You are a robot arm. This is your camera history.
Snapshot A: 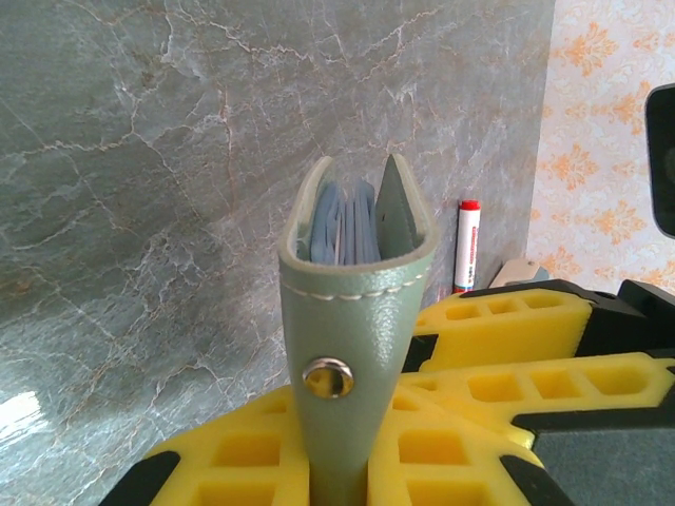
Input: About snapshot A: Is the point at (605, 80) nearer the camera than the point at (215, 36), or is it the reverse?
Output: The point at (215, 36).
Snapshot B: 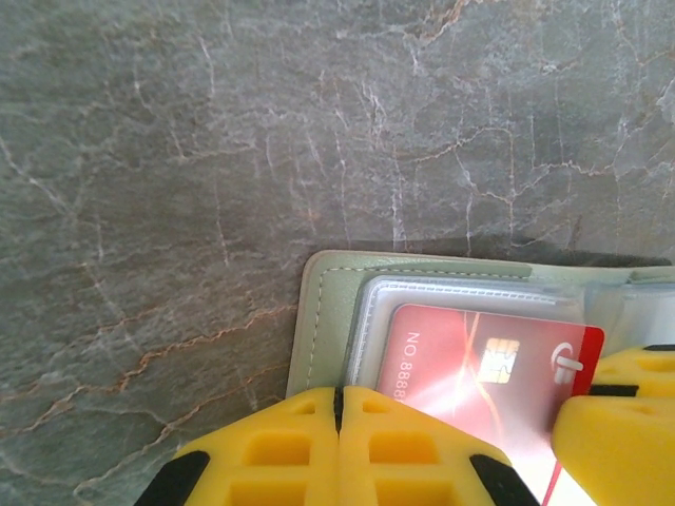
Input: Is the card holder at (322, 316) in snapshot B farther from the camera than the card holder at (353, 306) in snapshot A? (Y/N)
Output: Y.
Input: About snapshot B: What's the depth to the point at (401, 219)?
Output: 3.6 inches.
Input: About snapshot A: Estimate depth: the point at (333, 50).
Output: 6.9 inches.
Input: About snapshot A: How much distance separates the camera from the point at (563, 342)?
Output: 4.7 inches.
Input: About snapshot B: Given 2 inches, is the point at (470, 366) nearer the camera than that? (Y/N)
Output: N.
